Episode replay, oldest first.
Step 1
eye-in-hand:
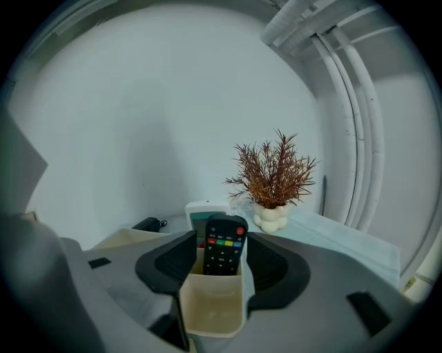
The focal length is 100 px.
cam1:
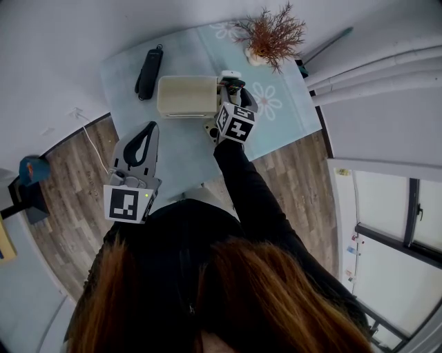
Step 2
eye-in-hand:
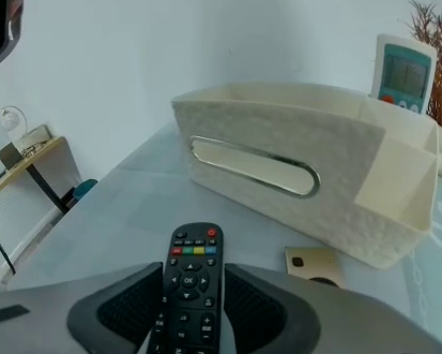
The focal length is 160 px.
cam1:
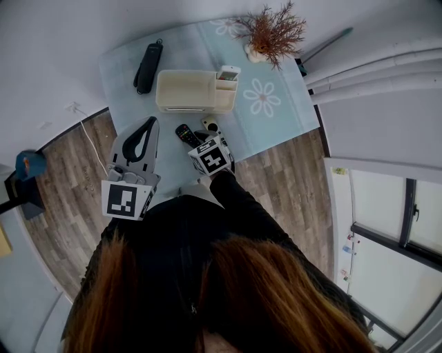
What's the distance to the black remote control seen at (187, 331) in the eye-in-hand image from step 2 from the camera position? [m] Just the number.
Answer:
0.073
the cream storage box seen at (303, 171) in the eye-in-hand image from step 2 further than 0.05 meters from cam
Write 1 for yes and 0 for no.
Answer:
1
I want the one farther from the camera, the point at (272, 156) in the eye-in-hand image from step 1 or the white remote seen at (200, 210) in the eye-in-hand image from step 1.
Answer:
point at (272, 156) in the eye-in-hand image from step 1
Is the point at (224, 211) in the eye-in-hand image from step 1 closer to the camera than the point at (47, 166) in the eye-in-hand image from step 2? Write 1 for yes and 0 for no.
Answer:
1
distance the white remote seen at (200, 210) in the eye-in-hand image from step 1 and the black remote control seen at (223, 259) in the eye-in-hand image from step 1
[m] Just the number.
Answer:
0.065
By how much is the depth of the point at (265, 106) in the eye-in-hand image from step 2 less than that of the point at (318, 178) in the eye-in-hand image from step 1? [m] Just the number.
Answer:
0.513
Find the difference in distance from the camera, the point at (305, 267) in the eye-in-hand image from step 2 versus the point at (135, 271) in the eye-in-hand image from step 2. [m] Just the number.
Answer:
0.028
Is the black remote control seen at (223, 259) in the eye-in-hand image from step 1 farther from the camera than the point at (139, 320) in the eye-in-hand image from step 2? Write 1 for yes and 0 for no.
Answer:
1
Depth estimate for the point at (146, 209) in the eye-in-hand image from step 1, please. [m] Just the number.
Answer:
0.416
